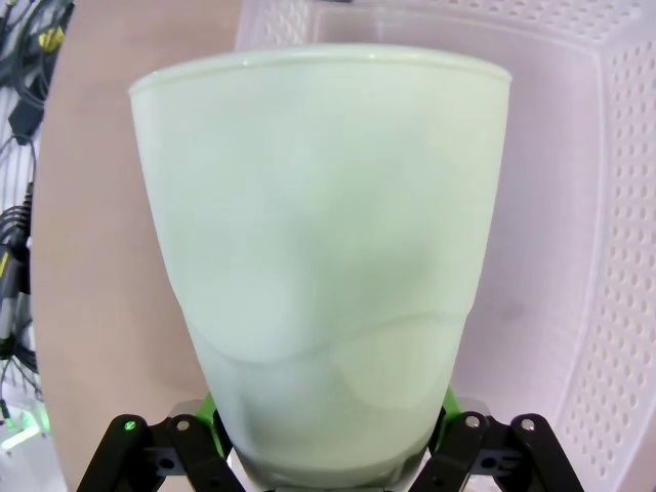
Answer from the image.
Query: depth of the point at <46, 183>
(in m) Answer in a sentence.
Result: The photo places the point at <46, 183> at a depth of 0.220 m.
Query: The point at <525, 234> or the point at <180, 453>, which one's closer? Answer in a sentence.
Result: Of the point at <180, 453> and the point at <525, 234>, nearest the camera position is the point at <180, 453>.
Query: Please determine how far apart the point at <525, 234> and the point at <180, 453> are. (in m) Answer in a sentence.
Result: The estimated distance from the point at <180, 453> to the point at <525, 234> is 0.202 m.
